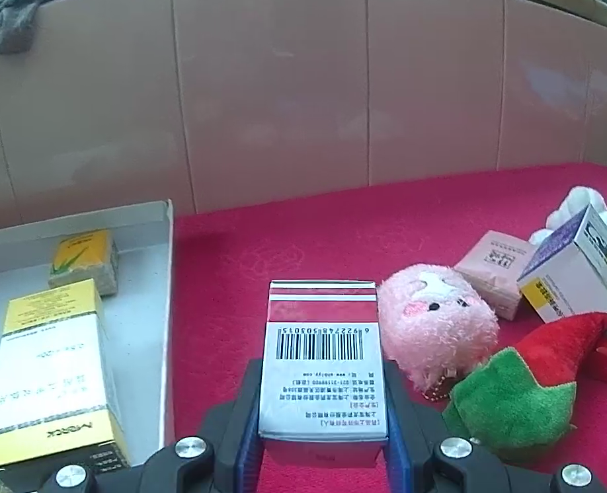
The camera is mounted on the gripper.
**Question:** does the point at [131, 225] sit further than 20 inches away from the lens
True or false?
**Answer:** false

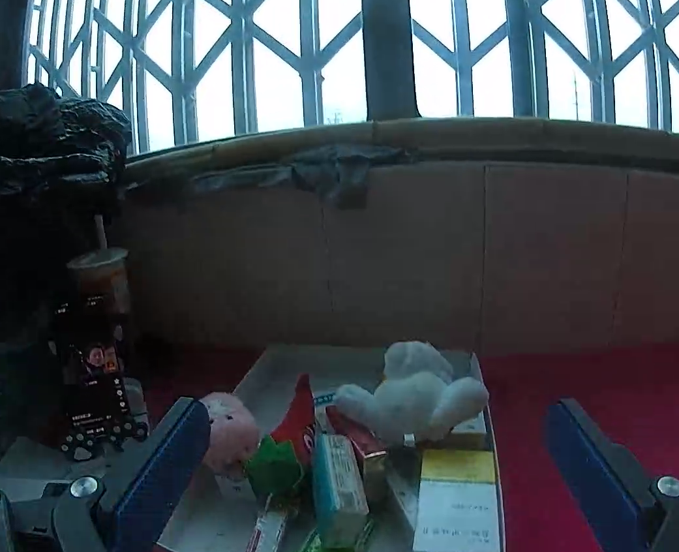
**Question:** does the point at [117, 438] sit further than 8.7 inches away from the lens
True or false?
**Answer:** true

